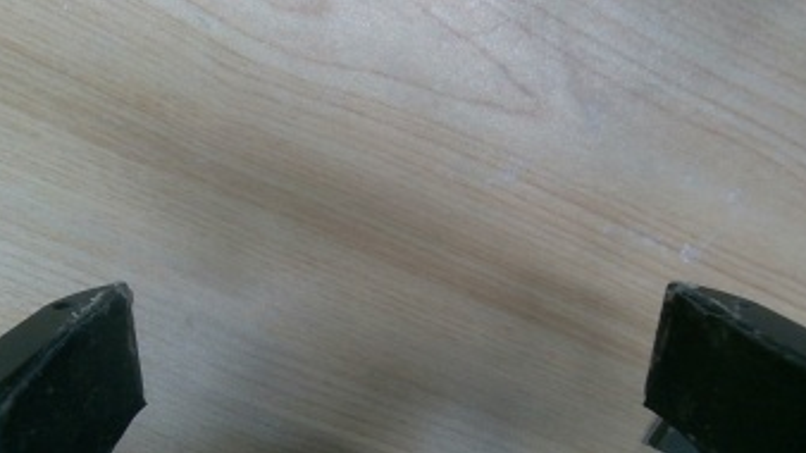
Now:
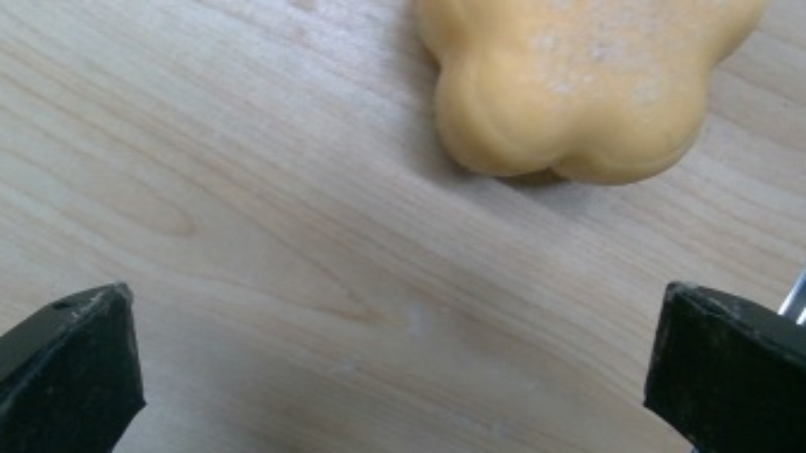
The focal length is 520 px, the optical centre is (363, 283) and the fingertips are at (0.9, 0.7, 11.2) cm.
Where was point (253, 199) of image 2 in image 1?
out of view
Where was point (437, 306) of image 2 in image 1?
[619, 93]
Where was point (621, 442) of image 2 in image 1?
out of view
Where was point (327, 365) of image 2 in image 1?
[484, 175]
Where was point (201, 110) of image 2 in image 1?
out of view
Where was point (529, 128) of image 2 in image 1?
out of view
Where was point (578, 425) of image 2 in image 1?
[788, 246]
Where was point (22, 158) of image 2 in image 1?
out of view
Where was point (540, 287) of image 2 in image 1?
[750, 61]
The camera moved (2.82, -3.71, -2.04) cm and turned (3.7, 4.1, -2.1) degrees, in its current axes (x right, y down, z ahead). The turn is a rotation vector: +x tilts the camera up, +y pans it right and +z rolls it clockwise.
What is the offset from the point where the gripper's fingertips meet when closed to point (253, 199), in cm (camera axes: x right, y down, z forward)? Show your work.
In image 1: out of view, so can't triangulate
Depth by eye ≈ 12.7 cm
Right of the camera = (x - centre x) · depth / focal length = (253 - 363) · 12.7 / 520 = -2.7 cm
Down from the camera = (y - centre y) · depth / focal length = (199 - 283) · 12.7 / 520 = -2.1 cm
From the fingertips = (right, down, depth) - fingertips = (-2.7, -2.1, 12.7) - (0.9, 0.7, 11.2) = (-3.6, -2.8, 1.5) cm
Between the fingers? no
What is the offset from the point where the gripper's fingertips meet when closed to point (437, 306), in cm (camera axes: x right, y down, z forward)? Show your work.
In image 1: (619, 93)
Lens distortion: small
Corrected for the turn = (619, 93) rotated by (-3.7, -4.1, 2.1) degrees = (575, 144)
Shift in y = 144 - 306 = -162 px
Pixels from centre = 144 - 283 = -139 px
Depth = (focal length · move down - pixels from centre · move ahead) / shift = (520 · (-3.71) - (-139) · (-2.04)) / (-162) = (-1929.2 - 283.56) / (-162) = -2212.76 / (-162) = 13.7 cm
Right of the camera = (x - centre x) · depth / focal length = (437 - 363) · 13.7 / 520 = 1.9 cm
Down from the camera = (y - centre y) · depth / focal length = (306 - 283) · 13.7 / 520 = 0.6 cm
From the fingertips = (right, down, depth) - fingertips = (1.9, 0.6, 13.7) - (0.9, 0.7, 11.2) = (1.0, -0.1, 2.5) cm
Between the fingers? no
